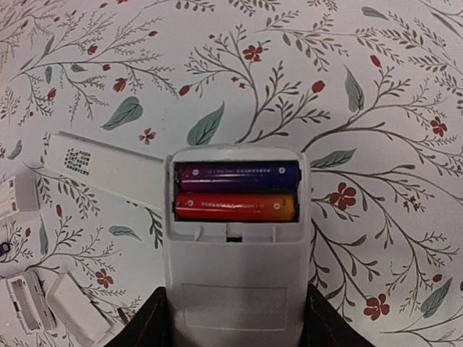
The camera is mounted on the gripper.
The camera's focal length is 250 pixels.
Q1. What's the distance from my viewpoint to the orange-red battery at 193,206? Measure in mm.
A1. around 85mm

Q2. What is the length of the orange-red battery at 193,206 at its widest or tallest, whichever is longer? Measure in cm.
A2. around 4.2cm

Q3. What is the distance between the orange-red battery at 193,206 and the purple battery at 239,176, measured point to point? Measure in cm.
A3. around 1.9cm

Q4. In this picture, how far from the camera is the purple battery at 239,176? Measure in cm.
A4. around 8.5cm

